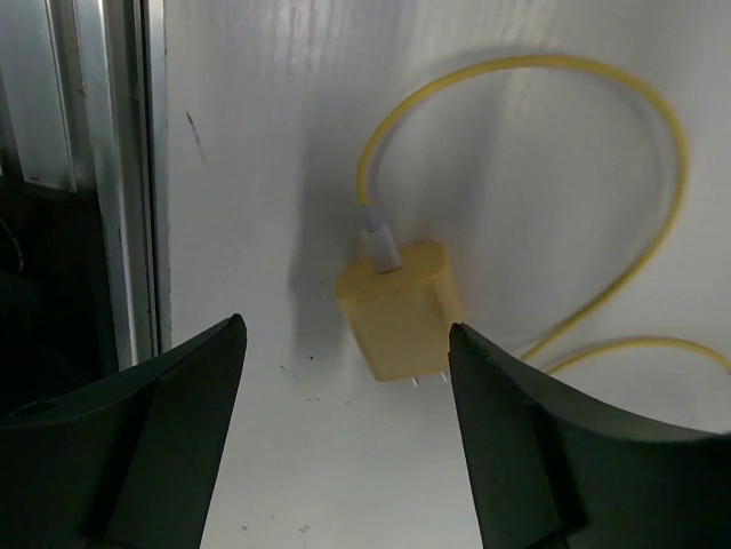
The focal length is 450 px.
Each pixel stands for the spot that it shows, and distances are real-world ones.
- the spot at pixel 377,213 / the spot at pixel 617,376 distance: 12.9 cm
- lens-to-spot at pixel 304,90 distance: 14.8 cm
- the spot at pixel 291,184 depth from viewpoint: 16.5 cm
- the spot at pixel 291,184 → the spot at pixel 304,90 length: 3.3 cm
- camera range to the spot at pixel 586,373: 19.5 cm
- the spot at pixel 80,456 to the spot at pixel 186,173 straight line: 12.5 cm
